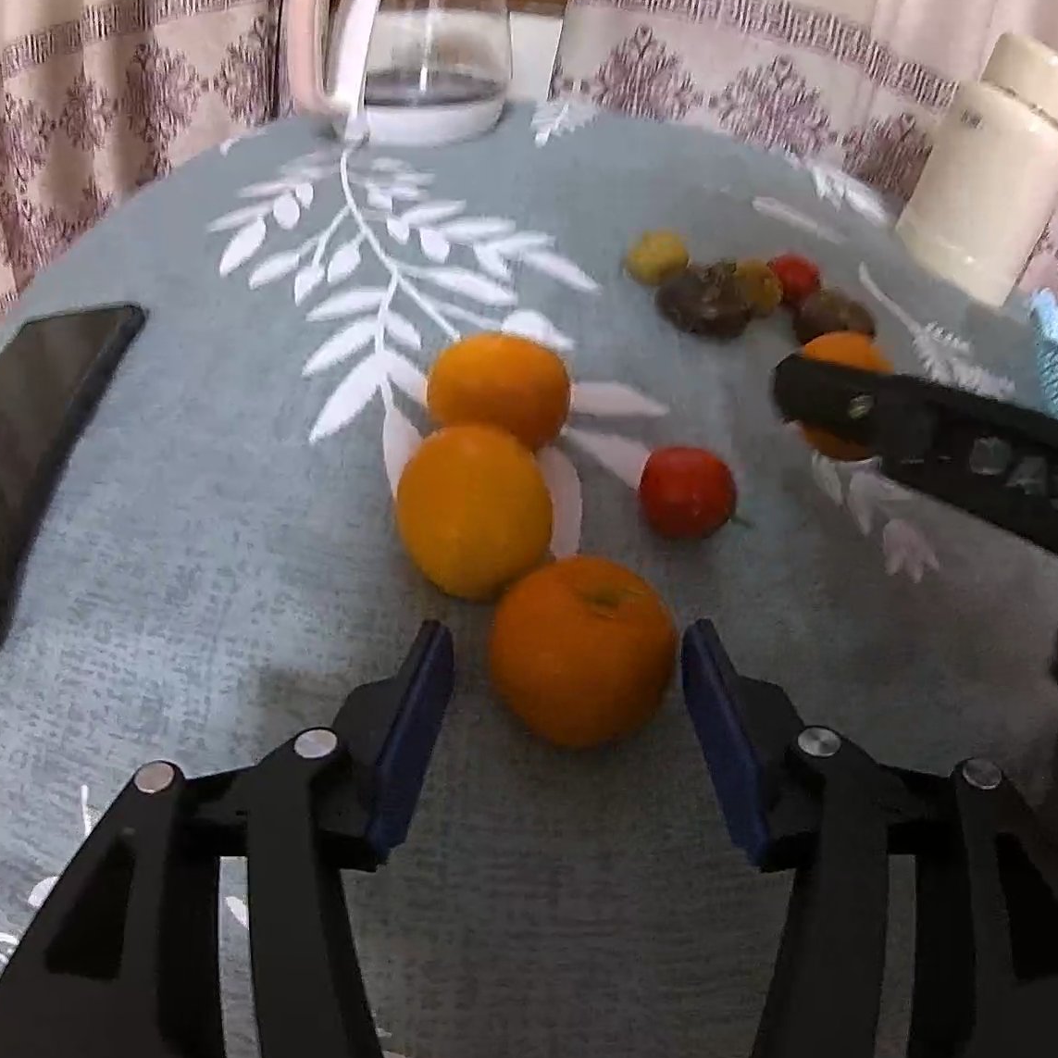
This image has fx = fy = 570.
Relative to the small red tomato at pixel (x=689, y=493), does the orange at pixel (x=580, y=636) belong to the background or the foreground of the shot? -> the foreground
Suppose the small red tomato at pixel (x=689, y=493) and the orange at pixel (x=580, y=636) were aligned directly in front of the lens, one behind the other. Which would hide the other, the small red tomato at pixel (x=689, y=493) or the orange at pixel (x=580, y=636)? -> the orange
